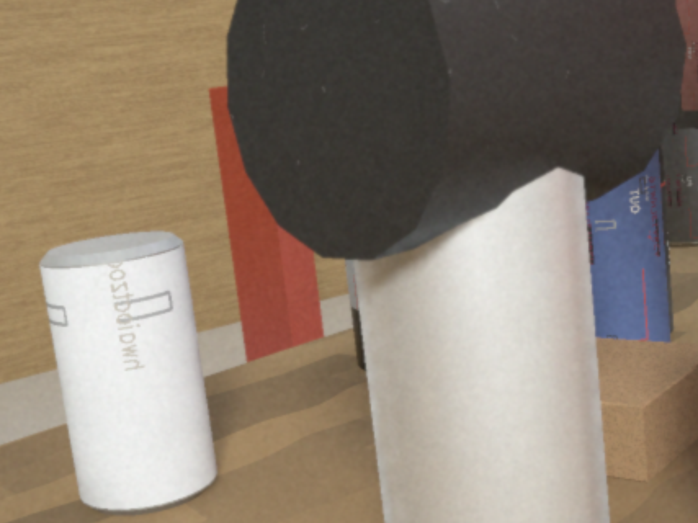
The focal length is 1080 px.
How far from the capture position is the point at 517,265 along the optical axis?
261mm

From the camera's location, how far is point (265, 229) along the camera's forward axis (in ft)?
9.685

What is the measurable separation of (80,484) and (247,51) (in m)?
0.289

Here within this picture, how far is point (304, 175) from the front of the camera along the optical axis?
26.7cm

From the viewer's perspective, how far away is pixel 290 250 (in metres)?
2.947

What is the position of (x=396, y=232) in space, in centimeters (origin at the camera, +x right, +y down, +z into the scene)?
(1.1, -0.7, 24.6)

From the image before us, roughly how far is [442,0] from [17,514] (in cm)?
37.3

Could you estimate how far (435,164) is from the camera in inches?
9.16

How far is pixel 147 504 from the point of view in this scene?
48.2cm

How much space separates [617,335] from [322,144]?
0.393 meters

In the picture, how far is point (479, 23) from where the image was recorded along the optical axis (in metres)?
0.233

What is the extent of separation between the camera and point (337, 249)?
26.3 cm

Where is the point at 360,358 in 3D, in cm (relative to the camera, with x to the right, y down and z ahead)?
(0.7, 6.2, 68.5)

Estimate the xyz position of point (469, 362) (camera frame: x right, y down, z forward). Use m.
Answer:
(0.030, 0.025, 0.265)

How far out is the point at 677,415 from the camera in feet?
1.582
